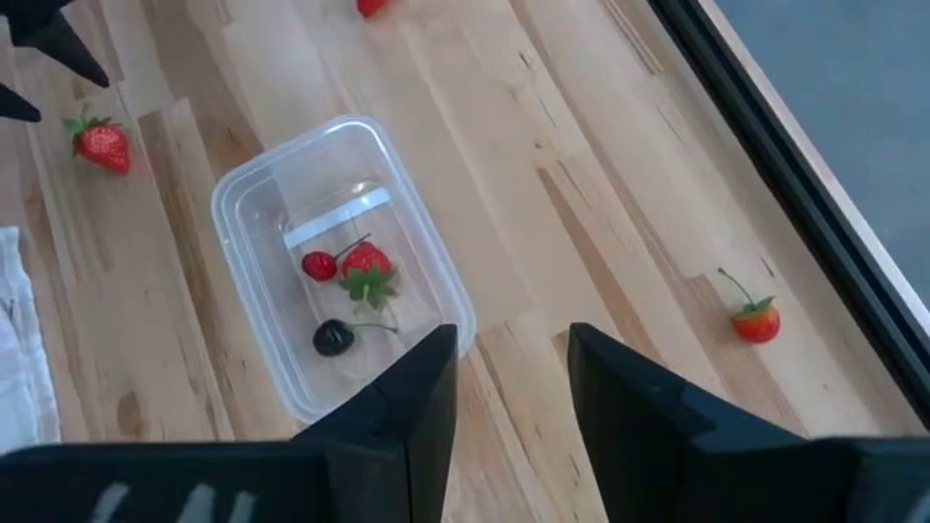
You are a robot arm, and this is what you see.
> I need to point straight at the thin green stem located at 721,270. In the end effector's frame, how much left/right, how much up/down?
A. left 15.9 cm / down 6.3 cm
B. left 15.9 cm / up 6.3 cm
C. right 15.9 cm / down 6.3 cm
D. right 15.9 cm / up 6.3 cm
C
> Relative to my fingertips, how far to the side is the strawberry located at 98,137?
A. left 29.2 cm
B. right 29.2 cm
A
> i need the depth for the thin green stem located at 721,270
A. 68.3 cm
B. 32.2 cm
B
